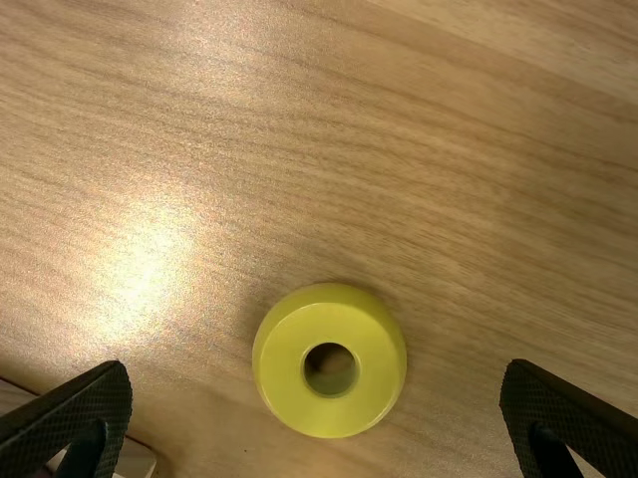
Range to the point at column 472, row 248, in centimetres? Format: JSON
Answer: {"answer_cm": 13.1}
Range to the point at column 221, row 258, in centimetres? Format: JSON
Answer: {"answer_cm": 13.5}
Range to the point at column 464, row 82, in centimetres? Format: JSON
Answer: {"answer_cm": 12.7}
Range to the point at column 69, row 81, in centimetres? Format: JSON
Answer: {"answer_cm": 13.3}
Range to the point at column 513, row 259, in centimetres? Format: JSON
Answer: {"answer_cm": 13.0}
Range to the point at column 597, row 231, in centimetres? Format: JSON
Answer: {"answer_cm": 12.8}
